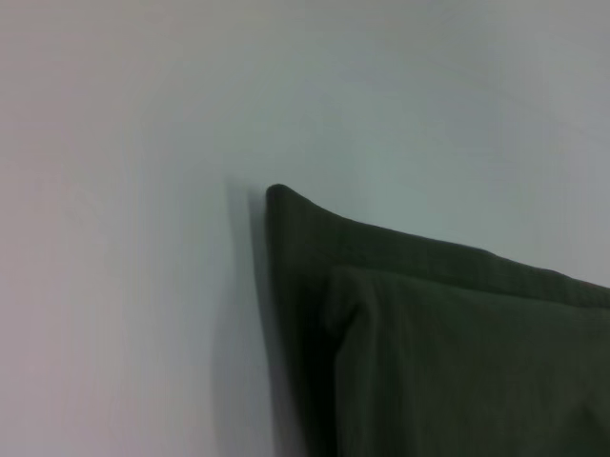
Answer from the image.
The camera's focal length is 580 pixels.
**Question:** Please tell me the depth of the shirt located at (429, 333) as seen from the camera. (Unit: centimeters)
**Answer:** Maybe 24.0 cm.

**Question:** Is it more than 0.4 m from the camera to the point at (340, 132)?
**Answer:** No

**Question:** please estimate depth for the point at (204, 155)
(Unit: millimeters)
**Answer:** Roughly 234 mm from the viewpoint.

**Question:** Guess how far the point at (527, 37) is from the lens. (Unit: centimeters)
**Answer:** Estimated at 53.9 cm.

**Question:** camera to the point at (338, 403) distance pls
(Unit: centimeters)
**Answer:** Looks like 20.4 cm.

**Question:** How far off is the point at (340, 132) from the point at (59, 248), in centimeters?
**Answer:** I get 16.0 cm.

